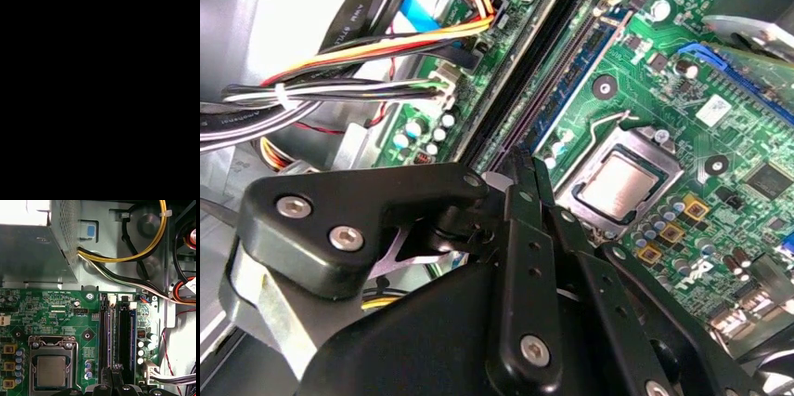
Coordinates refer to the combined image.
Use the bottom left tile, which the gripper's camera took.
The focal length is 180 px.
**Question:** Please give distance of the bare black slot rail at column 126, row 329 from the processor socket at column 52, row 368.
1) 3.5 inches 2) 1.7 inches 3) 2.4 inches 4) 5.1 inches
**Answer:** 1

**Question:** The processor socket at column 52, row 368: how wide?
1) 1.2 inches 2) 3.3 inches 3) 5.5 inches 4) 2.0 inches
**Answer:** 1

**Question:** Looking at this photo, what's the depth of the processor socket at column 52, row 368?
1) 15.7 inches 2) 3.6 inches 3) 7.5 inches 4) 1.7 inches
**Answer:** 3

